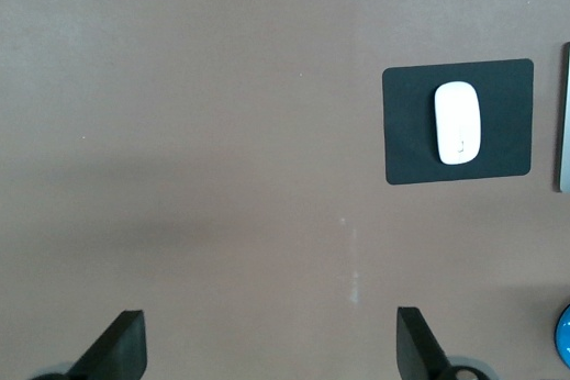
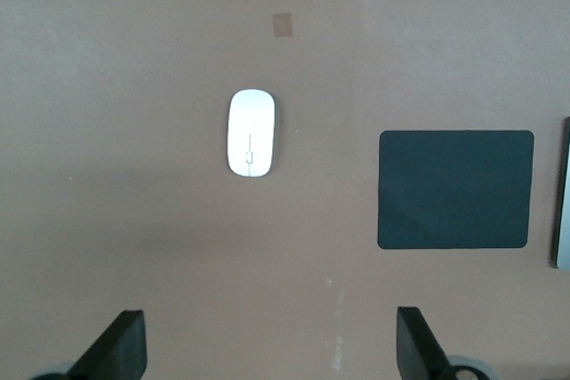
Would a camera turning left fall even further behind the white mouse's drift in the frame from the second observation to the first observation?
yes
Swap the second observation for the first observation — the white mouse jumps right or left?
right
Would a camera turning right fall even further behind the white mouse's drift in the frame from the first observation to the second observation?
yes
